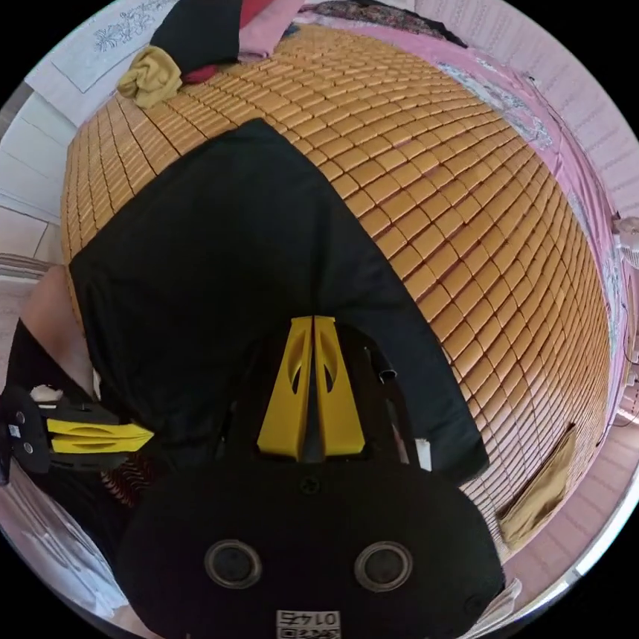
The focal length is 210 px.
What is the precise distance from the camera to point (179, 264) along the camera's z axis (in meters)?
0.150

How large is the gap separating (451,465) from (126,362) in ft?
1.099

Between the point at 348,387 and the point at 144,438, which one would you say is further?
the point at 144,438

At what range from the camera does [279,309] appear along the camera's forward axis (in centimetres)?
15.1

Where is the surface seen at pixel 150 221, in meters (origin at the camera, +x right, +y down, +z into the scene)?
(-0.164, -0.097, 0.149)

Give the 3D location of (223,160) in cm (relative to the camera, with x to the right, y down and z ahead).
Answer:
(-8.9, -15.0, 15.0)

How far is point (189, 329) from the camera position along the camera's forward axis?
5.89 inches

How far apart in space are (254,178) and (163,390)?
0.204m

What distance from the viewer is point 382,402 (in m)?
0.072

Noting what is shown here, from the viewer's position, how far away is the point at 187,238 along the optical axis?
0.150 m

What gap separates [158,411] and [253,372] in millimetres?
154

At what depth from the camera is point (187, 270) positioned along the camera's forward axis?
5.90 inches

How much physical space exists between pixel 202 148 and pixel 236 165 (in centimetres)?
5.8

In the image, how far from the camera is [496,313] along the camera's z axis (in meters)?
0.160

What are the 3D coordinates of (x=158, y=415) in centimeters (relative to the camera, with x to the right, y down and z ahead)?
(-15.0, 9.0, 14.8)

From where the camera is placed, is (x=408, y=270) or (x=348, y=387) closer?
(x=348, y=387)

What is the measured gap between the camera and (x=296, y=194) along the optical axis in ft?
0.501

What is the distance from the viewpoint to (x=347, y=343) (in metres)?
0.098

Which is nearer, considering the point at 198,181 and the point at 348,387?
the point at 348,387

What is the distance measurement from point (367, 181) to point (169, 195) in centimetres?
18.8

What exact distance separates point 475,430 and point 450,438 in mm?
31
